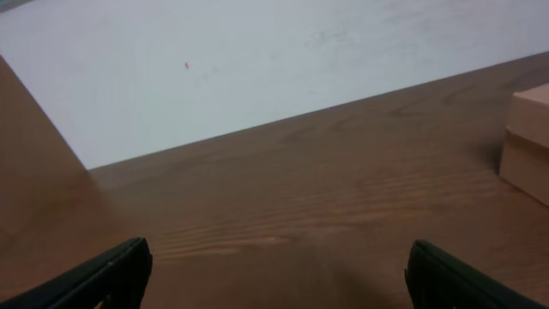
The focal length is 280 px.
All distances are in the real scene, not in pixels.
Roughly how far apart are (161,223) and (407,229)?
1.100 feet

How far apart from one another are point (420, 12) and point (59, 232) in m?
0.765

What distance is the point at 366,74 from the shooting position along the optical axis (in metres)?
0.581

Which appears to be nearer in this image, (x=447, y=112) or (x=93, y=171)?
(x=447, y=112)

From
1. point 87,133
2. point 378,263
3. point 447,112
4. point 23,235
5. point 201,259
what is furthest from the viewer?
point 87,133

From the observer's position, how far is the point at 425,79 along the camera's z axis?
0.587 metres

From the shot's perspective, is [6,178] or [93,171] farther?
[93,171]

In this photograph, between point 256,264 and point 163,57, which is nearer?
point 256,264

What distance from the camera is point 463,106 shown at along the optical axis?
18.22 inches

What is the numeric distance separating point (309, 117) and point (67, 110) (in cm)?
53.5

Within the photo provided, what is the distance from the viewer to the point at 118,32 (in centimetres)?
53.5

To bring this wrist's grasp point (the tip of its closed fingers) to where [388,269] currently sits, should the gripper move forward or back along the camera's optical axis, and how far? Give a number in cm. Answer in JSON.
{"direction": "forward", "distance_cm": 16.4}

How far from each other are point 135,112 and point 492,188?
2.132 ft

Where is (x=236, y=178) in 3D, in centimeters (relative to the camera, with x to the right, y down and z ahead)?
(-6.7, 4.0, 46.6)

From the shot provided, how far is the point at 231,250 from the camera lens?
335mm

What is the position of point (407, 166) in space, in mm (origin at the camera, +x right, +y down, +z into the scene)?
(176, 16, 374)

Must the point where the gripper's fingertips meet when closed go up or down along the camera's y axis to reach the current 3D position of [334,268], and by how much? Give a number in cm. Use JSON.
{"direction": "down", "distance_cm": 7.9}

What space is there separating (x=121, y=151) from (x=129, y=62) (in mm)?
222

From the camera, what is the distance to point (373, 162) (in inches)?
15.89

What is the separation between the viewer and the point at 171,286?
1.023ft

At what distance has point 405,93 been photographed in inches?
22.43

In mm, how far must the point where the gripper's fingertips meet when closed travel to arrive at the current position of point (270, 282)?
211

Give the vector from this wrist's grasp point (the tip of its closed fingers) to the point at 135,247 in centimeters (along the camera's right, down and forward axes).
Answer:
(-4.3, -0.4, -0.8)

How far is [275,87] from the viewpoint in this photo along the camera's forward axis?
59.3 centimetres

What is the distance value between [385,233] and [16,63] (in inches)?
29.37

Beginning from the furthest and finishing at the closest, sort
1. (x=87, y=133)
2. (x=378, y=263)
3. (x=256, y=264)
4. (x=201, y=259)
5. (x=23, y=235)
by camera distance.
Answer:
1. (x=87, y=133)
2. (x=23, y=235)
3. (x=201, y=259)
4. (x=256, y=264)
5. (x=378, y=263)

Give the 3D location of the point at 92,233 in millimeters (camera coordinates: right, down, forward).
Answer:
(-296, 127, 443)
